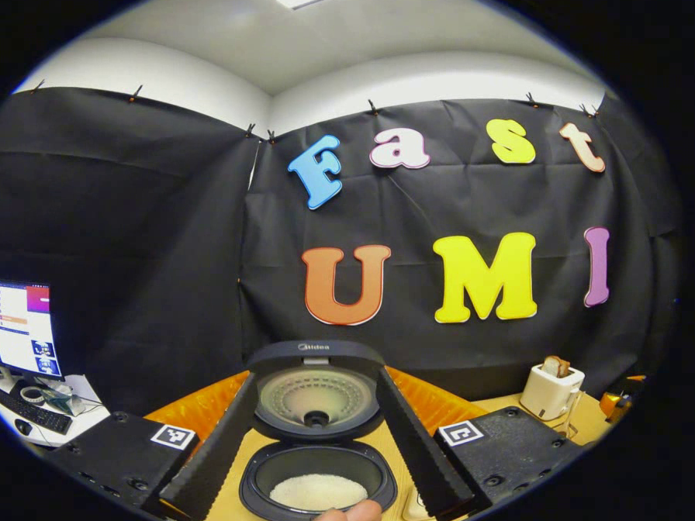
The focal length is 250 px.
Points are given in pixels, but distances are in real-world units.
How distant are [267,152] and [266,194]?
10.85 inches

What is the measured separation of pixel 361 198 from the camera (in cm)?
83.7

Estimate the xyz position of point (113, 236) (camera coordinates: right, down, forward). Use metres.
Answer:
(-0.732, -0.098, 0.513)

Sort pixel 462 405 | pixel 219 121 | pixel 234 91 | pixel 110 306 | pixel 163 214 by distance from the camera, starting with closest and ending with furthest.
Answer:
pixel 462 405
pixel 110 306
pixel 163 214
pixel 219 121
pixel 234 91

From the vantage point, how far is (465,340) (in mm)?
652

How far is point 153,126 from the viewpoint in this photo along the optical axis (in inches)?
23.54

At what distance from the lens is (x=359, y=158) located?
2.834 ft

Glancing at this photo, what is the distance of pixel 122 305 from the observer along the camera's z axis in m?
0.522

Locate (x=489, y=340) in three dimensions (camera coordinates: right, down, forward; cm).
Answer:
(44.1, 26.9, 62.9)

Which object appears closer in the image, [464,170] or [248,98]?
[464,170]

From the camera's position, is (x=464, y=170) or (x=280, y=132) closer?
(x=464, y=170)

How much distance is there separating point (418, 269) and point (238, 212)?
73.2 centimetres

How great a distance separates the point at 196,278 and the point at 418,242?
0.761m

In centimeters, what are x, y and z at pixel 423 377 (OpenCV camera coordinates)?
(25.1, 41.2, 66.9)

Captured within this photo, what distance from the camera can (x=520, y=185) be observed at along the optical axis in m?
0.632

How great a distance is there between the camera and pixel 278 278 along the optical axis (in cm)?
84.0

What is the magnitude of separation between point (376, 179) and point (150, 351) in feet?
3.389

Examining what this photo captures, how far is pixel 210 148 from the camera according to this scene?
0.829 metres

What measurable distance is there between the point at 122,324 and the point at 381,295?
33.49 inches

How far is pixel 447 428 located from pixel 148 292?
87.3 centimetres

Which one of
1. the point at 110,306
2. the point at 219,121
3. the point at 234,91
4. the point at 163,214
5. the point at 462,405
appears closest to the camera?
the point at 462,405

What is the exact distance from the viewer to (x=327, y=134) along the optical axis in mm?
926
